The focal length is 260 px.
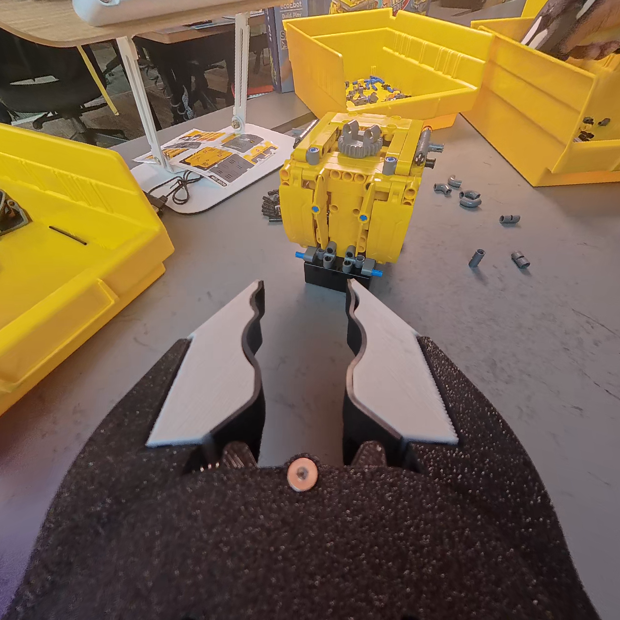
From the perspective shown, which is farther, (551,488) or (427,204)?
(427,204)

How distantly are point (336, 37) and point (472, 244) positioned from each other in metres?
0.511

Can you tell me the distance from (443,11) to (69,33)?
0.906 meters

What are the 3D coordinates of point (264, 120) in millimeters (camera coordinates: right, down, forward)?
(-81, -339, 465)

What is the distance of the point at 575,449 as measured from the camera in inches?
6.04

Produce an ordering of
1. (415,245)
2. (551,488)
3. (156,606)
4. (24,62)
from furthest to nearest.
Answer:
(24,62)
(415,245)
(551,488)
(156,606)

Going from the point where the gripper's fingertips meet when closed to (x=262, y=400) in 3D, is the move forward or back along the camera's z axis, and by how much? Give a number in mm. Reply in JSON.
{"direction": "back", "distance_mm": 81}

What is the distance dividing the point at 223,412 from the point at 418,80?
61.7cm

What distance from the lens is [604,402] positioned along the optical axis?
168 millimetres

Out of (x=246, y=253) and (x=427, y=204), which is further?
(x=427, y=204)

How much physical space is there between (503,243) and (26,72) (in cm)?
253.5

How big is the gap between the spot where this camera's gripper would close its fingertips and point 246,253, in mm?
135

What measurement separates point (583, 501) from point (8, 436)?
345 mm

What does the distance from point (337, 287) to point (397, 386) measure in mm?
156

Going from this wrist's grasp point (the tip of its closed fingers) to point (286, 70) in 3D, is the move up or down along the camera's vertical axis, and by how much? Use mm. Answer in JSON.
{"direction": "up", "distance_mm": 461}

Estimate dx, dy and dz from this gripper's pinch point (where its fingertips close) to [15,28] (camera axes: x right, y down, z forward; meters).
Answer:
(-0.196, -0.173, 0.020)

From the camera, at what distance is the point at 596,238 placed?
0.840 feet

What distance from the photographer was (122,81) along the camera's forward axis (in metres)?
2.807

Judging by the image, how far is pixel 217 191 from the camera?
0.325 metres

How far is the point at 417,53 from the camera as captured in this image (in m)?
0.450

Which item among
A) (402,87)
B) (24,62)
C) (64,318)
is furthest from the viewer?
(24,62)

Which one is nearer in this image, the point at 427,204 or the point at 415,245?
the point at 415,245

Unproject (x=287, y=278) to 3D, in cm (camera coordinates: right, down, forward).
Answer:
(-2.1, -3.0, 24.2)

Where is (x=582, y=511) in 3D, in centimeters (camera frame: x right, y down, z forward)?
(14.4, 10.6, 13.7)

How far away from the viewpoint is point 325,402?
176mm

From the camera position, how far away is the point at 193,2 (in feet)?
0.739

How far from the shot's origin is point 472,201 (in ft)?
0.943
